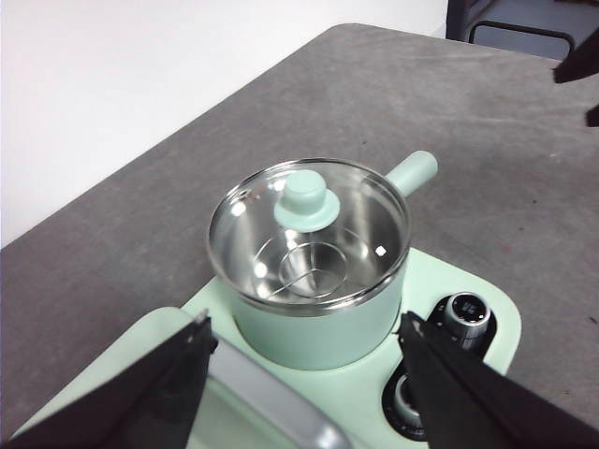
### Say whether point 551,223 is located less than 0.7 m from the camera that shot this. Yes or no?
Yes

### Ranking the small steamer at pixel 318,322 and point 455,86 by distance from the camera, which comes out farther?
Point 455,86

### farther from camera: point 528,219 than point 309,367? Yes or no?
Yes

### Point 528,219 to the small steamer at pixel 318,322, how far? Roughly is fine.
0.34 m

